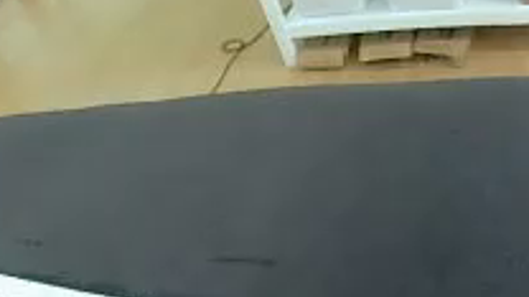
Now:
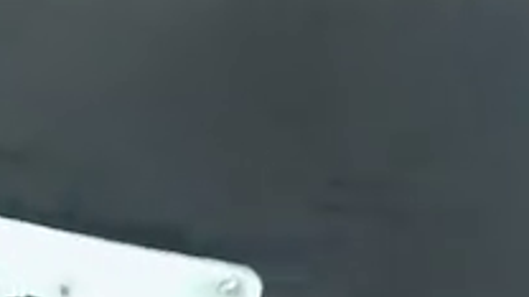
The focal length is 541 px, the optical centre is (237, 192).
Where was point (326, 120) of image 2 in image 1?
[234, 211]
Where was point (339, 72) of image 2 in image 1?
[250, 179]
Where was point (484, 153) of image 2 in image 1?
[344, 223]
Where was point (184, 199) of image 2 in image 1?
[133, 266]
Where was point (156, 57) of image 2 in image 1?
[137, 178]
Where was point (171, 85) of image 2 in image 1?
[142, 196]
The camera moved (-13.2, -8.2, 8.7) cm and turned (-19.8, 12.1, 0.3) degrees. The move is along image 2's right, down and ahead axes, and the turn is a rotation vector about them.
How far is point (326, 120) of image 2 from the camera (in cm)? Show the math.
In image 1: (234, 211)
Lens distortion: small
With the camera's turn undone = (234, 211) rotated by (19.8, -12.1, -0.3) degrees = (113, 16)
Parallax in x = 113 - 326 = -213 px
Pixels from centre = 113 - 237 = -124 px
Depth = (focal length * move right - pixels from centre * move ahead) / parallax = (541 * (-13.2) - (-124) * 8.7) / (-213) = (-7141.2 - (-1078.8)) / (-213) = -6062.4 / (-213) = 28.5 cm
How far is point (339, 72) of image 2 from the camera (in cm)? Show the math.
In image 1: (250, 179)
Lens distortion: small
With the camera's turn undone = (250, 179) rotated by (19.8, -12.1, -0.3) degrees = (129, -20)
Parallax in x = 129 - 339 = -210 px
Pixels from centre = 129 - 237 = -108 px
Depth = (focal length * move right - pixels from centre * move ahead) / parallax = (541 * (-13.2) - (-108) * 8.7) / (-210) = (-7141.2 - (-939.6)) / (-210) = -6201.6 / (-210) = 29.5 cm
